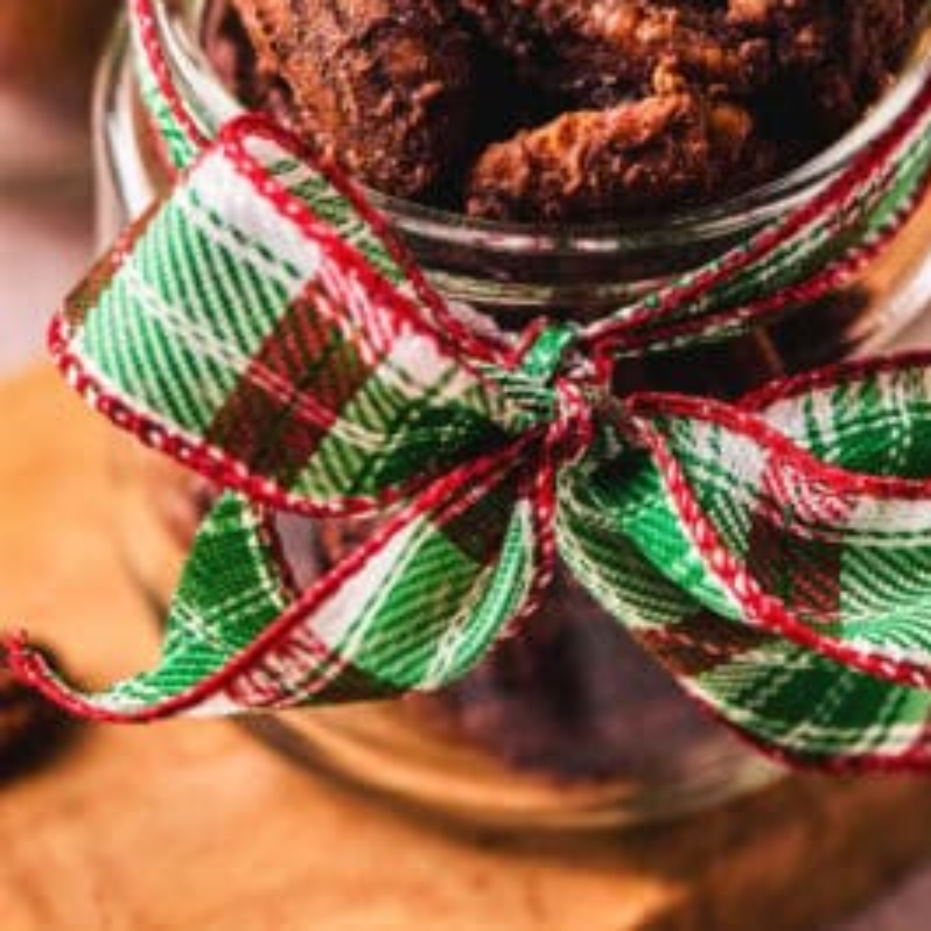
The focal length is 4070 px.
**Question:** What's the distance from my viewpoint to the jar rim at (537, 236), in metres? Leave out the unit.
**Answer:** 0.362

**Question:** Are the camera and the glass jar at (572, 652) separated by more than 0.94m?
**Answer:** no

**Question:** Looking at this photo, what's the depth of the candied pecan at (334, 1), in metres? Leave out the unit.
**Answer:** 0.369

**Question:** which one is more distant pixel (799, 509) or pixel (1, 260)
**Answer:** pixel (1, 260)

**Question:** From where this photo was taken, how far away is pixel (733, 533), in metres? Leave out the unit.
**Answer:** 0.376

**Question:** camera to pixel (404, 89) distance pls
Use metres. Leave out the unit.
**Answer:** 0.365

